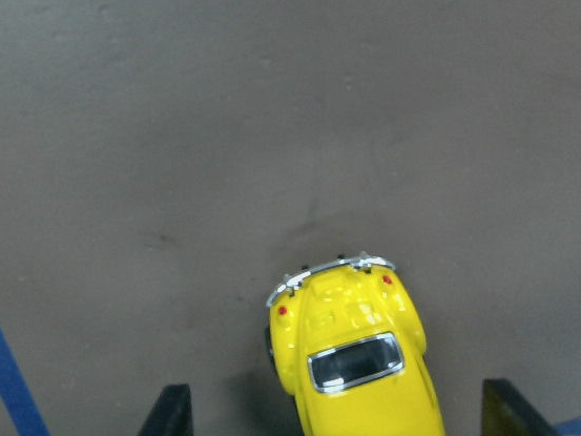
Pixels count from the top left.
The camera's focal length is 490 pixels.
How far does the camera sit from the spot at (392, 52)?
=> around 14.7 cm
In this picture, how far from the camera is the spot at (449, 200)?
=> around 15.7 cm
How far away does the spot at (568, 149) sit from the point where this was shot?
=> around 15.5 cm
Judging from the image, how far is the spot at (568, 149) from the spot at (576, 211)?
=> around 2.1 cm
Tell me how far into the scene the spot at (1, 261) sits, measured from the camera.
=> around 15.9 cm
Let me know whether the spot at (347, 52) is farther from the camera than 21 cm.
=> no
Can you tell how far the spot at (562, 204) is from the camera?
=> around 15.8 cm
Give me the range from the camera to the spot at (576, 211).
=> around 15.9 cm
